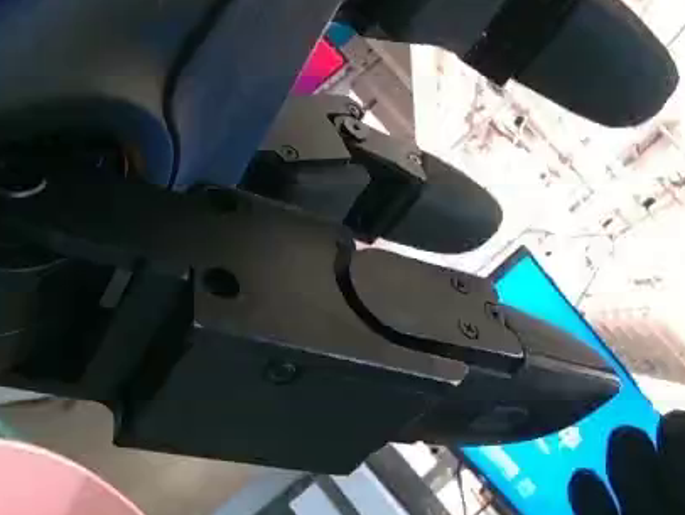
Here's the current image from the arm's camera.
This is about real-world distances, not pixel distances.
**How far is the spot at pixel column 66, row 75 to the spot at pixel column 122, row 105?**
approx 7 millimetres

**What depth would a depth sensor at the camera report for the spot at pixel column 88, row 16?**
It's roughly 55 millimetres from the lens.

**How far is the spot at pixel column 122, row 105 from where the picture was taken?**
Estimated at 63 millimetres.

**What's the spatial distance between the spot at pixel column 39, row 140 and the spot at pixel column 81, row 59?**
9 millimetres or so.

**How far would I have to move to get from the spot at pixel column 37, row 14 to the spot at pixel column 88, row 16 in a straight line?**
About 4 millimetres.

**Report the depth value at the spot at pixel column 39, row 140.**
61 millimetres, roughly.

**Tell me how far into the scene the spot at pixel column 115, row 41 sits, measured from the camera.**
59 millimetres or so.

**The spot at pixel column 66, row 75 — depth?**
57 millimetres, roughly.

